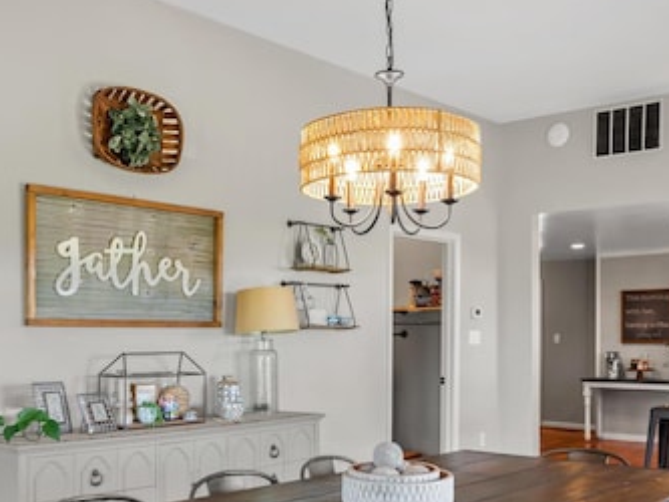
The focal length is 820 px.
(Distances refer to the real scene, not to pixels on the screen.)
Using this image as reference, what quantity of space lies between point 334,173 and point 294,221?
2.51m

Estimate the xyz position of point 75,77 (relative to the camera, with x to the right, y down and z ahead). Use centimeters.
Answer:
(-126, -84, 403)

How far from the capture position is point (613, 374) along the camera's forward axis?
975 centimetres

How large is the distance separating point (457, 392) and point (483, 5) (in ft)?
9.82

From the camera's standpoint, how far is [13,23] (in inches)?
150

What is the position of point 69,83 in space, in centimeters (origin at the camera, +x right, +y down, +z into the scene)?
(-128, -80, 400)

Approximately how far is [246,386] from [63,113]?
70.4 inches

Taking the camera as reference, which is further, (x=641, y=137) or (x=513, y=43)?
(x=641, y=137)

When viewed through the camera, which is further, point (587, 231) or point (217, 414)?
point (587, 231)

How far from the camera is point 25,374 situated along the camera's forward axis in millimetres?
3692

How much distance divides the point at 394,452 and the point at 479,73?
3.84 metres

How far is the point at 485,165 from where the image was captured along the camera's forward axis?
6.73m

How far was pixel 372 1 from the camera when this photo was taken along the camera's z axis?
445cm

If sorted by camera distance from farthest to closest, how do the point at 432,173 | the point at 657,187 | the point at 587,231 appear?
the point at 587,231
the point at 657,187
the point at 432,173

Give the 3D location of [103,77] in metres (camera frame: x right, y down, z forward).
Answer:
(-1.16, -0.86, 4.16)

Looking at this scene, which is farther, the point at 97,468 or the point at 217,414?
the point at 217,414

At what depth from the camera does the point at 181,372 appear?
4.33 m

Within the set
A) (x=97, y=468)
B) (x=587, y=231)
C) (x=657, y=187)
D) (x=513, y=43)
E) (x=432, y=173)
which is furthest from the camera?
(x=587, y=231)

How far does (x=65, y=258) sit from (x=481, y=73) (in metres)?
3.13

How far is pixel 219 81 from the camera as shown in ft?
15.6

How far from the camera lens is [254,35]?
495 centimetres

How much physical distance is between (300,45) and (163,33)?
972 millimetres

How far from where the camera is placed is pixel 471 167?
2.65 metres
